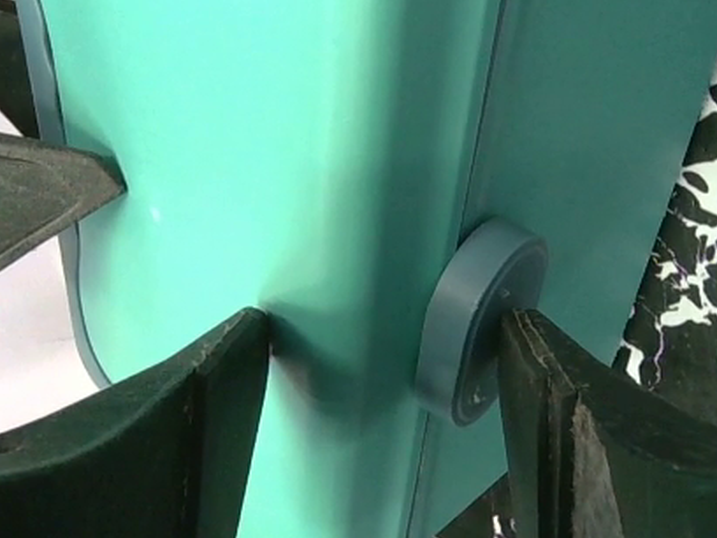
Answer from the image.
What's the depth to the spot at pixel column 598, row 50, in m?
0.145 m

How far is it from the spot at pixel column 598, row 50 over to the spot at pixel column 489, row 57, in m?
0.041 m

Estimate how far from the lens the spot at pixel column 187, row 90 is. [m]
0.145 m

So how far away from us is the spot at pixel column 470, row 210 in this picture, in m?
0.135 m

depth check: the spot at pixel column 192, row 359 vs the spot at pixel column 482, row 231, which is farther
the spot at pixel column 482, row 231

quick check: the spot at pixel column 106, row 129 or the spot at pixel column 489, row 57 closer to cam?
the spot at pixel column 489, row 57

Next, the distance between the spot at pixel column 187, row 90 and the spot at pixel column 192, row 359. [m]
0.062 m

What is the distance between the spot at pixel column 482, row 231 and the spot at pixel column 470, row 210, measured point to point, in m?
0.006 m

